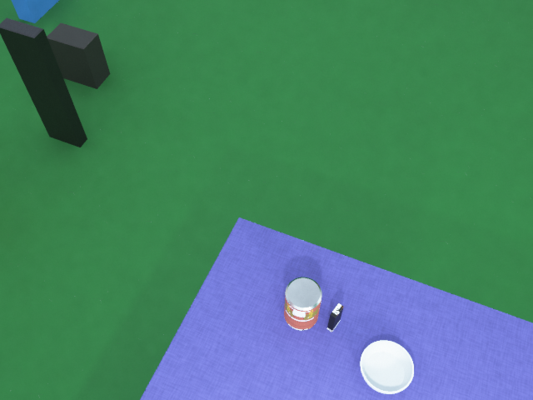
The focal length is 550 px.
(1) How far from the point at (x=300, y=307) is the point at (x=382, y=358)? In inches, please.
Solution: 8.4 inches
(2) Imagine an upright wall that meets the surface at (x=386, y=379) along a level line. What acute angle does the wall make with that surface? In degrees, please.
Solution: 90°
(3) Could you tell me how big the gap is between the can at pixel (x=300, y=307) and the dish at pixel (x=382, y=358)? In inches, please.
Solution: 4.6 inches
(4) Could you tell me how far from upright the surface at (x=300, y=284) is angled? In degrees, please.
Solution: 90°
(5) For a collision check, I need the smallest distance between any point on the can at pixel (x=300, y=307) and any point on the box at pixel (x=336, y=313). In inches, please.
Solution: 1.0 inches
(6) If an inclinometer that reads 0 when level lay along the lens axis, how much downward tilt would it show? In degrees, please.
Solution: 55°
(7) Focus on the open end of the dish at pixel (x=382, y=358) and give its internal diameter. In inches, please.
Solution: 3.9 inches
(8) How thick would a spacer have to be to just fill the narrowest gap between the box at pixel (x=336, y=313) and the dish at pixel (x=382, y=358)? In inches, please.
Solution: 3.1 inches
